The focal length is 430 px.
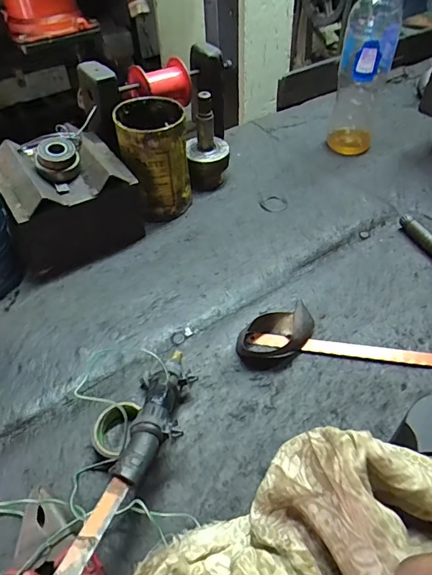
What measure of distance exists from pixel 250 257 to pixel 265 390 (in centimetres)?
15.6

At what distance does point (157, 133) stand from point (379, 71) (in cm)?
31.1

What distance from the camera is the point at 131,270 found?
0.444m

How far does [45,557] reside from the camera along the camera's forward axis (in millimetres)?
264

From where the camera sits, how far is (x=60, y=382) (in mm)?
362

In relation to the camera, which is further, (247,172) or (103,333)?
(247,172)

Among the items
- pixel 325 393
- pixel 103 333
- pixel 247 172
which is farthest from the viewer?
pixel 247 172

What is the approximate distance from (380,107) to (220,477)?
2.200 feet

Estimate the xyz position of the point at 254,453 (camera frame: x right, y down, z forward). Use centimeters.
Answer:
(2.8, 12.1, 31.8)

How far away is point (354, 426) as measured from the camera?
1.090ft

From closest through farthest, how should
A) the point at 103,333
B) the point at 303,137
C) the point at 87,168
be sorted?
the point at 103,333
the point at 87,168
the point at 303,137

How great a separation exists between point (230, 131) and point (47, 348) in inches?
17.37

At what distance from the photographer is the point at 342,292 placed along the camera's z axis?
0.426 meters

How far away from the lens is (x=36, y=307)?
415 mm

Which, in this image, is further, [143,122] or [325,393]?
[143,122]

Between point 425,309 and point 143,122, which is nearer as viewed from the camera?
point 425,309

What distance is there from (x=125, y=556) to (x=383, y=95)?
79.0cm

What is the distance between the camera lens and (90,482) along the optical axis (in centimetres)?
30.9

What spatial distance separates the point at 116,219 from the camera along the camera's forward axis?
448 mm

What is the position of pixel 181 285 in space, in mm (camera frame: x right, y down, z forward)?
(-34, -2, 431)

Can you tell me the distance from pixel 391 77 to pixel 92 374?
2.502ft

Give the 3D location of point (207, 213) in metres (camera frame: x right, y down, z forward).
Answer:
(-0.010, -0.088, 0.515)

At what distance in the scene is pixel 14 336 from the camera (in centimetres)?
38.9
